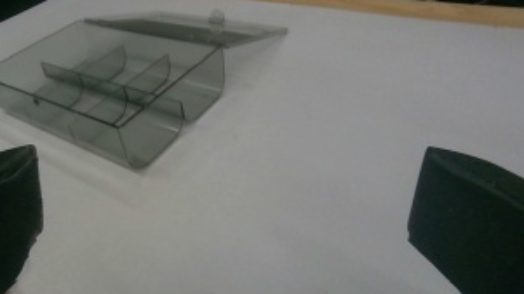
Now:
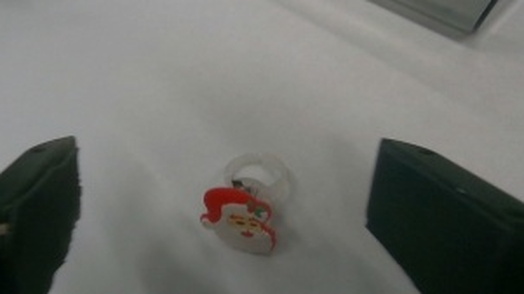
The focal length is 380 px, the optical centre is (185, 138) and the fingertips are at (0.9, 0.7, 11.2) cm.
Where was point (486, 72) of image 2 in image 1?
[146, 187]
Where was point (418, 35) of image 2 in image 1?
[119, 172]
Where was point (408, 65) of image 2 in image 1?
[108, 189]
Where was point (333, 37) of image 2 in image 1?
[74, 179]
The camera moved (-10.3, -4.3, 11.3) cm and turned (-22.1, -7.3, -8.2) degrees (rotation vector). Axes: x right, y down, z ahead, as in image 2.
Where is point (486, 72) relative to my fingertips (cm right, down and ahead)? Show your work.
In image 1: (146, 187)
Lens distortion: small
Corrected for the turn = (146, 187) rotated by (22.1, 7.3, 8.2) degrees = (199, 36)
Parallax in x = 199 - 486 = -287 px
Pixels from centre = 199 - 185 = 14 px
Depth = (focal length * move right - pixels from centre * move ahead) / parallax = (380 * (-10.3) - 14 * 11.3) / (-287) = (-3914 - 158.2) / (-287) = -4072.2 / (-287) = 14.2 cm
Right of the camera ≈ 11.4 cm
Down from the camera ≈ -2.5 cm
From the fingertips = (right, down, depth) - fingertips = (11.4, -2.5, 14.2) - (0.9, 0.7, 11.2) = (10.5, -3.2, 3.0) cm
Would closing now pinch that exact spot? no
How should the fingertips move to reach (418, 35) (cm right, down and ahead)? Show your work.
In image 1: (119, 172)
Lens distortion: small
Corrected for the turn = (119, 172) rotated by (22.1, 7.3, 8.2) degrees = (173, 16)
Parallax in x = 173 - 418 = -245 px
Pixels from centre = 173 - 185 = -12 px
Depth = (focal length * move right - pixels from centre * move ahead) / parallax = (380 * (-10.3) - (-12) * 11.3) / (-245) = (-3914 - (-135.6)) / (-245) = -3778.4 / (-245) = 15.4 cm
Right of the camera = (x - centre x) * depth / focal length = (418 - 185) * 15.4 / 380 = 9.4 cm
Down from the camera = (y - centre y) * depth / focal length = (35 - 138) * 15.4 / 380 = -4.2 cm
From the fingertips = (right, down, depth) - fingertips = (9.4, -4.2, 15.4) - (0.9, 0.7, 11.2) = (8.5, -4.9, 4.2) cm
Would closing now pinch that exact spot? no
